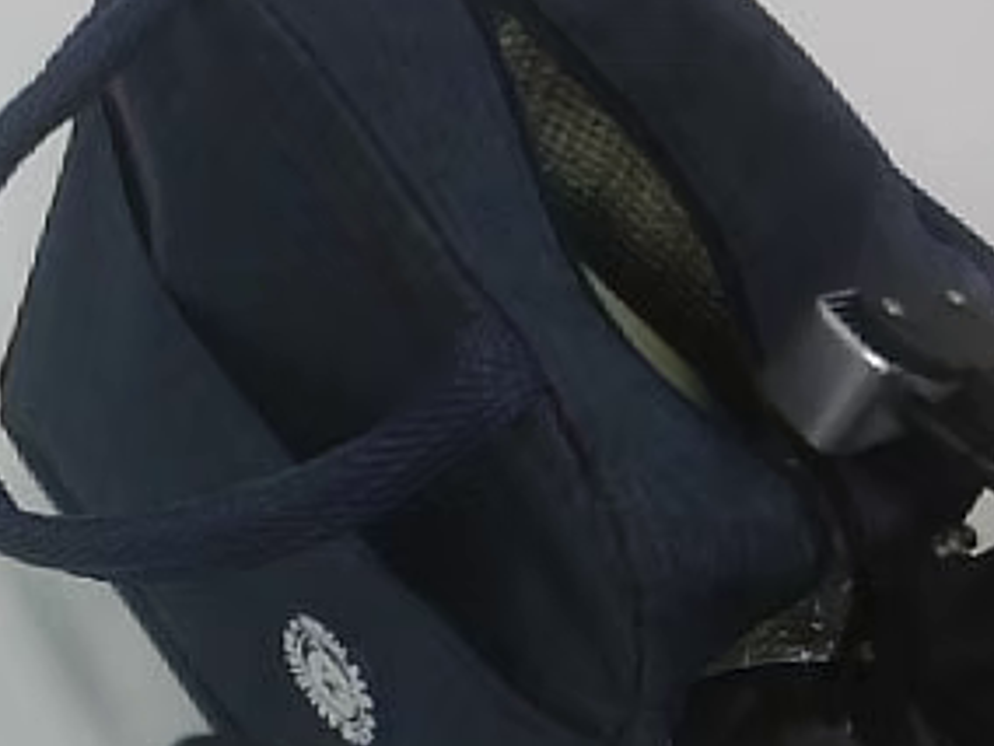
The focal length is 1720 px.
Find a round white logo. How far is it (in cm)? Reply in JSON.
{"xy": [323, 670], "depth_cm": 35.6}
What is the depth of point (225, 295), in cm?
33.5
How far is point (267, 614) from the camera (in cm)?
36.5
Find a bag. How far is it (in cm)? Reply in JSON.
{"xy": [330, 397], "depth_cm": 32.1}
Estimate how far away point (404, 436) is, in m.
0.285
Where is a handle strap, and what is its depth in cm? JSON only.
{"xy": [260, 520], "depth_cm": 29.0}
